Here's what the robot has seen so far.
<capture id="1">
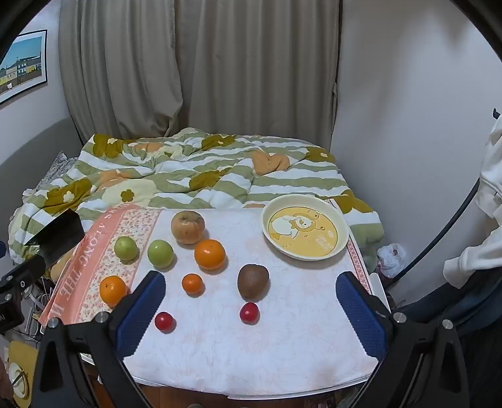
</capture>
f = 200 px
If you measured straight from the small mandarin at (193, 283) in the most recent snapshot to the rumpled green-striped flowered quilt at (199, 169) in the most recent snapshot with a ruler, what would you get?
0.79 m.
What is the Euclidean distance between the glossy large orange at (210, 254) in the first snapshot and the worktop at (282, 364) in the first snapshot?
0.23 m.
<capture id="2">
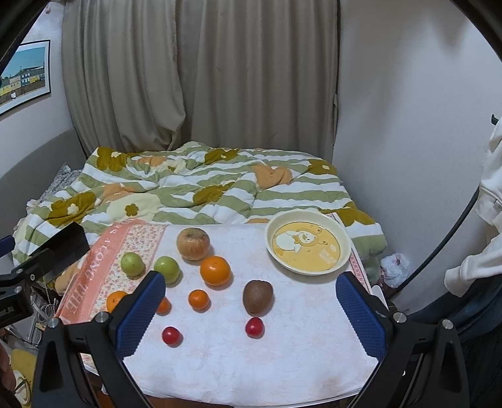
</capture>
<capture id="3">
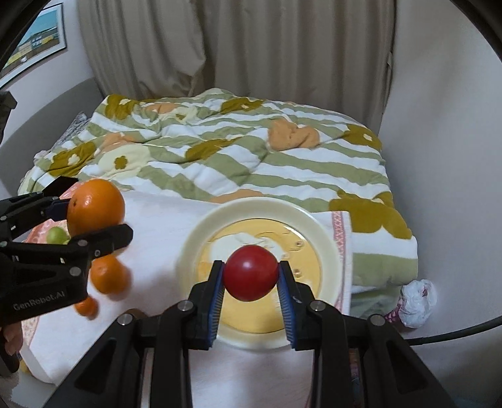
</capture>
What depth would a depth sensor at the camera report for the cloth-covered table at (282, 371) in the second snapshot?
0.23 m.
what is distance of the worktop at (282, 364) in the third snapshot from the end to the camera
0.23 m.
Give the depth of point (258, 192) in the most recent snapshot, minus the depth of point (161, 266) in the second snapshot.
0.22 m.
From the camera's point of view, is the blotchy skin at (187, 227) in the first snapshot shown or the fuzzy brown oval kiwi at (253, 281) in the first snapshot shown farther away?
The blotchy skin.
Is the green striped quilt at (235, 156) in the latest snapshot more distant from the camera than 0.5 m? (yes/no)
Yes.
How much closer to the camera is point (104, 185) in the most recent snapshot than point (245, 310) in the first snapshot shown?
0.16 m.
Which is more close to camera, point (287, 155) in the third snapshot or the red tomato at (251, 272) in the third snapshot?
The red tomato at (251, 272) in the third snapshot.
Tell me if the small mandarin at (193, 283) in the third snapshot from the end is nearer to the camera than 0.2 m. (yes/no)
No.
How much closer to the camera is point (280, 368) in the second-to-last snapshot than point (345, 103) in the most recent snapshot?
0.89 m.
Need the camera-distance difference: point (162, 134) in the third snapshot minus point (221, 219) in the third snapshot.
0.59 m.
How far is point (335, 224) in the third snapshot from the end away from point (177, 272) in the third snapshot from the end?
0.37 m.
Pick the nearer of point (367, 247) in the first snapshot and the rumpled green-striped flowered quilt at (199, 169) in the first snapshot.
Point (367, 247) in the first snapshot.
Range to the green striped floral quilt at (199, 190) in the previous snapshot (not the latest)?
0.97 m.
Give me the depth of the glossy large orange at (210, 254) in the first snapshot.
0.35 m.
